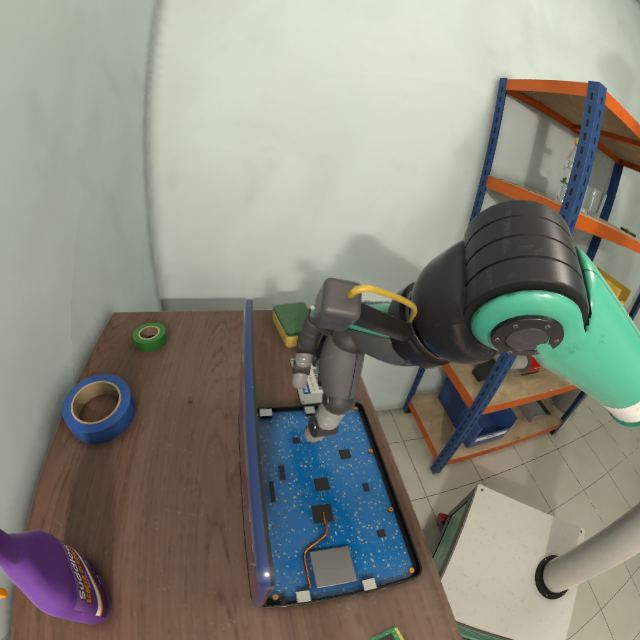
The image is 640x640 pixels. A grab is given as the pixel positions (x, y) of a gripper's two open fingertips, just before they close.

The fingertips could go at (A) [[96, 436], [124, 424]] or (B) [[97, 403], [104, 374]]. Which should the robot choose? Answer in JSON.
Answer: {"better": "B", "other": "too_narrow"}

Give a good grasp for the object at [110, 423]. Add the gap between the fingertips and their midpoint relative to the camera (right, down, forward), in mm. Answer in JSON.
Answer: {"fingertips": [[113, 403], [136, 390]], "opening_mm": 42, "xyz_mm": [-287, 113, 397]}

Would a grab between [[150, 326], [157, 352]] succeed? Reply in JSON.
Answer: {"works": true}

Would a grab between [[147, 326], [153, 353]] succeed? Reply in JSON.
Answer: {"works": true}

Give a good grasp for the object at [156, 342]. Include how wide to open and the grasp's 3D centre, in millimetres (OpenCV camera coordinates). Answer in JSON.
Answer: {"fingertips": [[130, 344], [171, 334]], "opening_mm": 82, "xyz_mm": [-303, 35, 513]}

